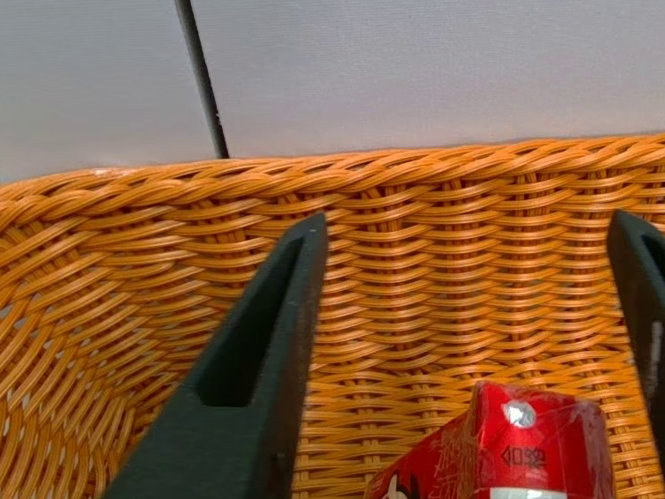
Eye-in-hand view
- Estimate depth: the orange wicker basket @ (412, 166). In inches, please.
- 6.7 inches.
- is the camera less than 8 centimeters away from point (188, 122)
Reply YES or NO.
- NO.
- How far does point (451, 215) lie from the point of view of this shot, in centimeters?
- 18.0 centimeters.
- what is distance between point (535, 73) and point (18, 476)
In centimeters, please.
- 18.4 centimeters.
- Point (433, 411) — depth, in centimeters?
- 21.0 centimeters.
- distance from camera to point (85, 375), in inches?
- 7.8 inches.
